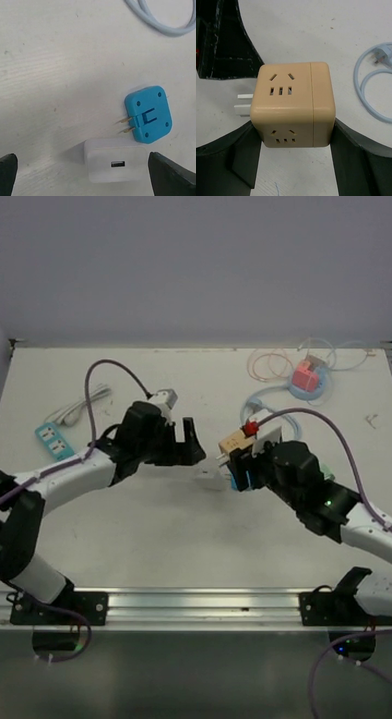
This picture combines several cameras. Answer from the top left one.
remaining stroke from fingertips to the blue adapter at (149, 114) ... 4 inches.
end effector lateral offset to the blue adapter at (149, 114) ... Right by 3 inches.
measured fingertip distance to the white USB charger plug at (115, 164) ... 3 inches.
